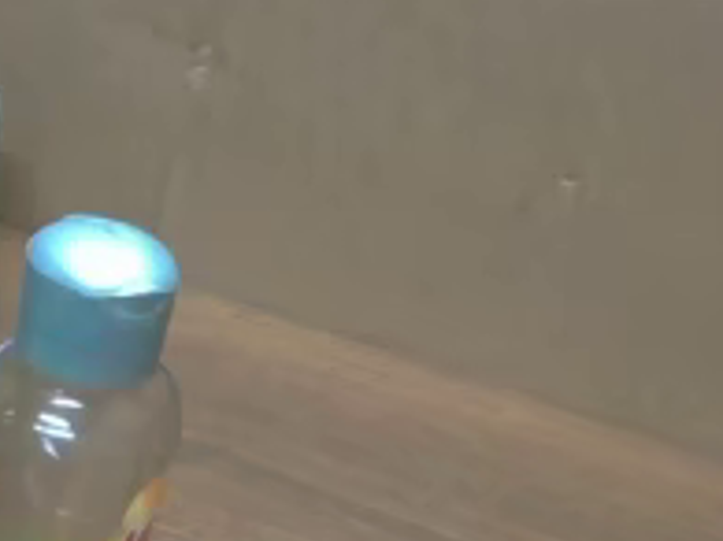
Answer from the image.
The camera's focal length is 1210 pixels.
Q1. Pixel column 646, row 461 is how far from the camera?
A. 23.9 inches
B. 10.9 inches
C. 2.2 inches
D. 4.9 inches
A1. A

Q2. Could you estimate how far pixel column 350, row 476 is from the camera?
A. 20.1 inches
B. 9.8 inches
A2. A

Q3. Looking at this photo, what's the depth of pixel column 528, row 472?
A. 15.1 inches
B. 32.1 inches
C. 22.0 inches
A3. C

Q4. Looking at this photo, what's the depth of pixel column 380, row 313?
A. 25.3 inches
B. 95.3 inches
C. 13.0 inches
D. 49.1 inches
A4. A

Q5. At what distance from the camera does pixel column 276, row 16 appear?
A. 7.5 inches
B. 4.2 inches
C. 13.3 inches
D. 23.7 inches
A5. D

